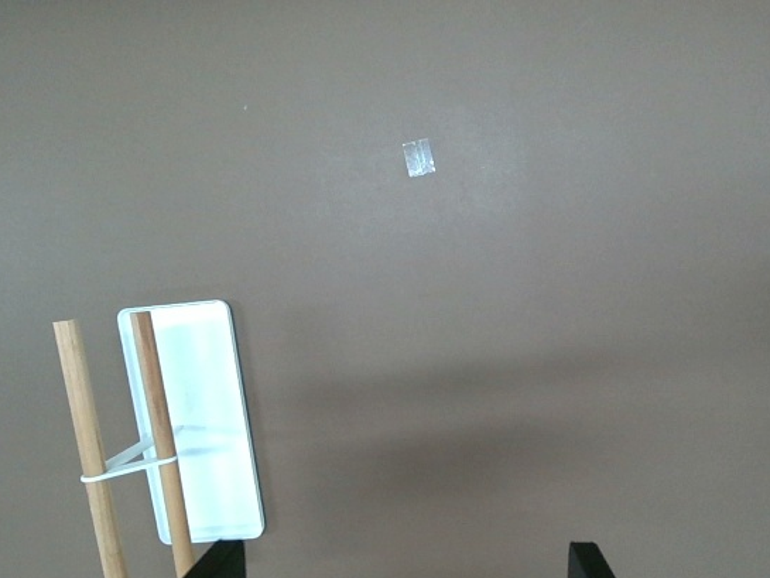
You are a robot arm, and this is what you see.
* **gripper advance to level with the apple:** Not in the image.
